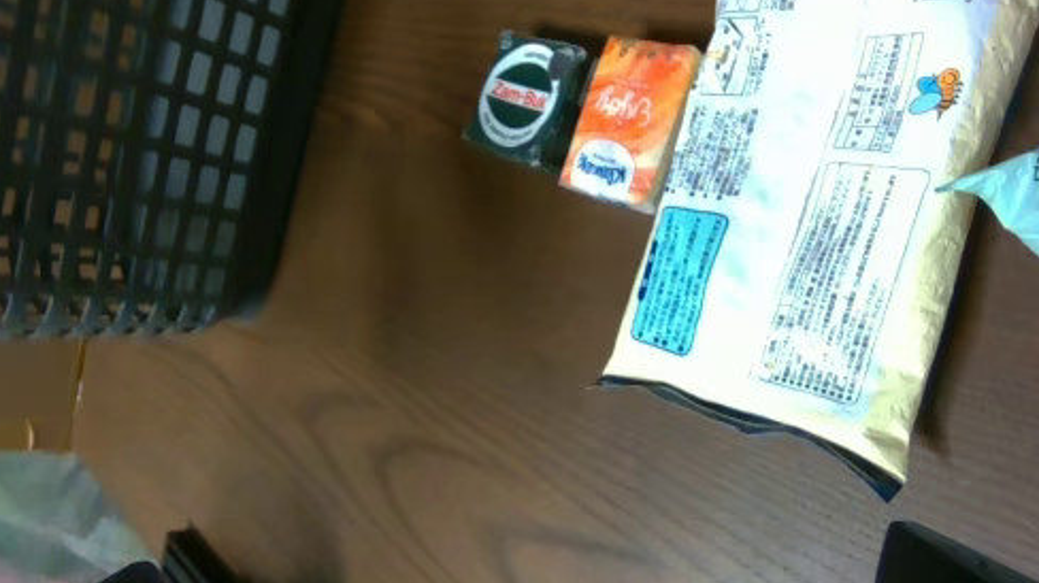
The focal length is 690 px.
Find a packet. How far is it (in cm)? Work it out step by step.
Position in the image: (863, 58)
Edges: (674, 148), (965, 233)
Size in pixels = √((965 − 674)² + (233 − 148)²) = 303 px
Actual size ≈ 11.2 cm
Distance from the camera = focal length × actual size / size in pixels = 690 × 11.2 / 303 = 25.5 cm
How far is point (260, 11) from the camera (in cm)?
48.3
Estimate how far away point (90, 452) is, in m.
0.822
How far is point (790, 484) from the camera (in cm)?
28.1
